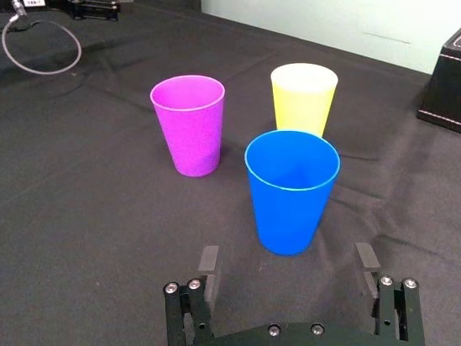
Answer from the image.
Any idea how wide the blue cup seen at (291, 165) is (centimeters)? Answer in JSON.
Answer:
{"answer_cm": 5.5}
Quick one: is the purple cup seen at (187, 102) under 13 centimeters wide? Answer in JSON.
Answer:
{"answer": true}
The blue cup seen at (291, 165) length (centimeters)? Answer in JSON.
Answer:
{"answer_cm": 9.2}
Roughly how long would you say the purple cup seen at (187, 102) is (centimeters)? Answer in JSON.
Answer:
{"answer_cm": 9.3}
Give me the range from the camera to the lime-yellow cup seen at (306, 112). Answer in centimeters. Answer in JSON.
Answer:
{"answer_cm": 30.7}
